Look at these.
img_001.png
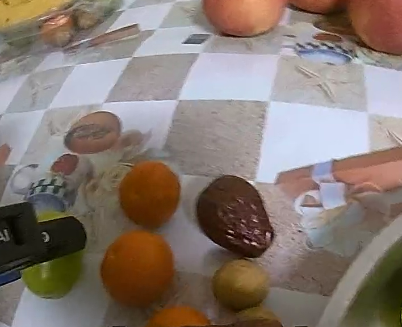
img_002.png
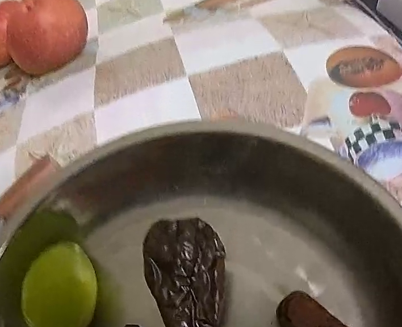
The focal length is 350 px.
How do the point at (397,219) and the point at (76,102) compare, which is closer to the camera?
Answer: Looks like the point at (397,219).
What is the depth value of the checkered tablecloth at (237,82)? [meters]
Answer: I'd estimate 0.219 m.
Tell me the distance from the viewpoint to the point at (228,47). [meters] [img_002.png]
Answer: The depth is 0.240 m.
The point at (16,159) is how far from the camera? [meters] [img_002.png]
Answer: Somewhere near 0.230 m.
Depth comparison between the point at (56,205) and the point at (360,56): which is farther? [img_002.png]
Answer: Probably the point at (360,56).
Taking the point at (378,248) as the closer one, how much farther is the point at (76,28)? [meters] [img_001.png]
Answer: 0.250 m behind.
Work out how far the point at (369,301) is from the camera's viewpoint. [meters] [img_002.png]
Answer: It's roughly 0.136 m from the lens.
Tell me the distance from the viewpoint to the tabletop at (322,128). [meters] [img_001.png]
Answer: Around 0.213 m.
